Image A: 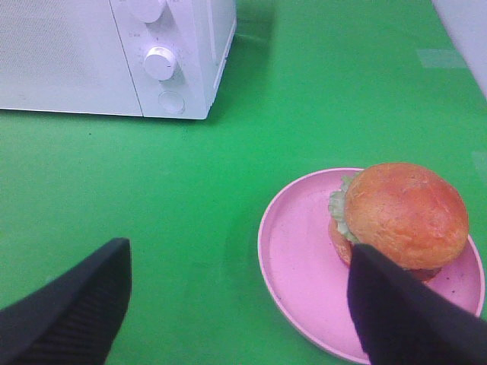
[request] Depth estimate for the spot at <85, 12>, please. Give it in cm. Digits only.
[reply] 42.6
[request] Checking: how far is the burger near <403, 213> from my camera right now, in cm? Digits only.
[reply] 30.2
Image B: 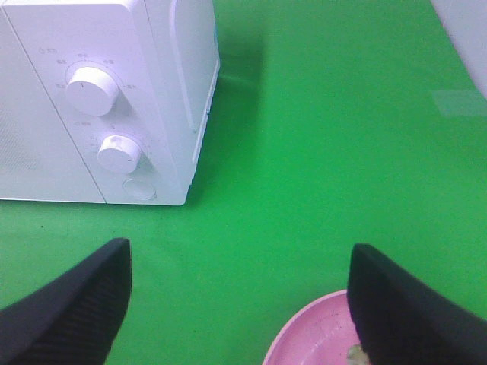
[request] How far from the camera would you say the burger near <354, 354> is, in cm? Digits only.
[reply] 32.0
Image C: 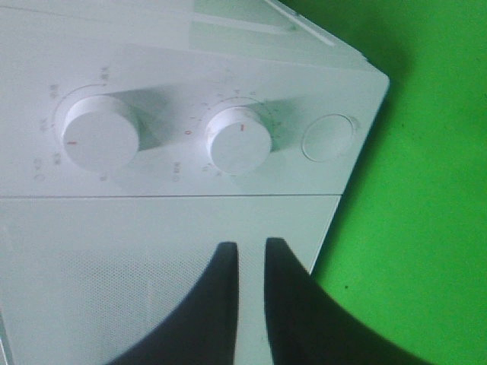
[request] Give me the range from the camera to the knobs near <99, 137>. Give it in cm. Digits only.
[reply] 19.0
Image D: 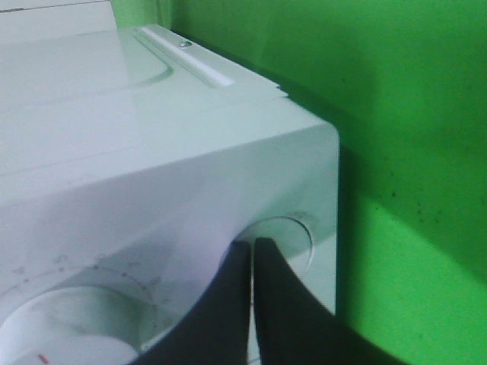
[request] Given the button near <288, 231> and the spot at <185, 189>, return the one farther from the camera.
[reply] button near <288, 231>
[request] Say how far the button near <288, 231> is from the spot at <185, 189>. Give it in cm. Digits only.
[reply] 3.9
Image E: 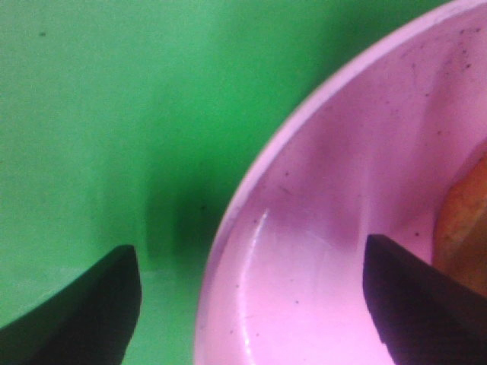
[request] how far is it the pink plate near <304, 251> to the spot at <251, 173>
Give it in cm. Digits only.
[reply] 3.2
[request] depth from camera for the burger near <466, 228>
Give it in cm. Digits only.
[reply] 12.1
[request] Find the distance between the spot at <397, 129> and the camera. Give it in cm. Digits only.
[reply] 11.7
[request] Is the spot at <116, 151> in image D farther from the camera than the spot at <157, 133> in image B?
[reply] No
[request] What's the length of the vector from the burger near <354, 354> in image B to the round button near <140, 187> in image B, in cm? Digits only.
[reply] 25.5
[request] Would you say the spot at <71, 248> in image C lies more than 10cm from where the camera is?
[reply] Yes
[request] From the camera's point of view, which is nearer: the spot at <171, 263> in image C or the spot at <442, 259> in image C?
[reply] spot at <442, 259> in image C
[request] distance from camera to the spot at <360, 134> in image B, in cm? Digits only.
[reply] 49.7
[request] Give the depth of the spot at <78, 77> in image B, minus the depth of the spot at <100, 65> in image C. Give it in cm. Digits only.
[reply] 9.7
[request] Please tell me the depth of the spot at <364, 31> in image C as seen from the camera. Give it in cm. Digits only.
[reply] 27.9
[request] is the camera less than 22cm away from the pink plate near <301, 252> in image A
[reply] No
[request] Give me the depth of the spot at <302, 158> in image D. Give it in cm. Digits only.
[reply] 11.5
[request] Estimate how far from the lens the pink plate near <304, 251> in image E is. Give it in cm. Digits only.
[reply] 12.7
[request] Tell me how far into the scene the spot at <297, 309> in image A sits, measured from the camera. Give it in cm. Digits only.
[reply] 35.4
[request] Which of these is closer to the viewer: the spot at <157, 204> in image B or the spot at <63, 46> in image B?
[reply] spot at <63, 46> in image B
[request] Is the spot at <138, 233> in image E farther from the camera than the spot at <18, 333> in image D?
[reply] Yes
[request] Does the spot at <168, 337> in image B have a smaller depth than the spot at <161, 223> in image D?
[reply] No
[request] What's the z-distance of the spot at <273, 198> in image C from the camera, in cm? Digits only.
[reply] 25.9
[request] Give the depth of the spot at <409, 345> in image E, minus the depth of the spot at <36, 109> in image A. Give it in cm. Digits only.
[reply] -45.5
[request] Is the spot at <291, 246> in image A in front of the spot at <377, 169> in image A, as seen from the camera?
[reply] No
